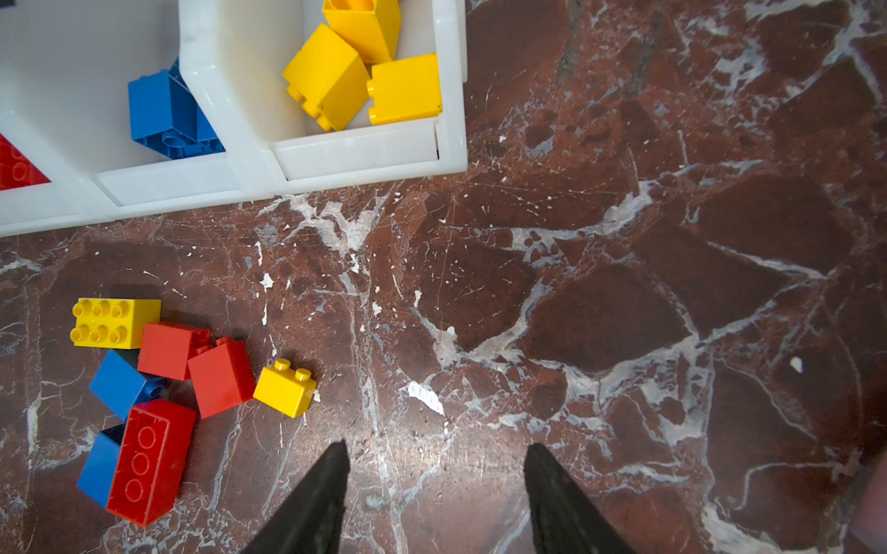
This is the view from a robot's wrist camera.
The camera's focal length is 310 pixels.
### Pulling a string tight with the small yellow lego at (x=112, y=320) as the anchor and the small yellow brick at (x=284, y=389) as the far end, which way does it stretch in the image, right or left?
Right.

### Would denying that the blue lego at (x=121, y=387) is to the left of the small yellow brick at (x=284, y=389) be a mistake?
Yes.

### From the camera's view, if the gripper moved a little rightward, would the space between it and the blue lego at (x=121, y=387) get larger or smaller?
Larger.

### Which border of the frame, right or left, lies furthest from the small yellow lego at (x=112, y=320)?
Right.

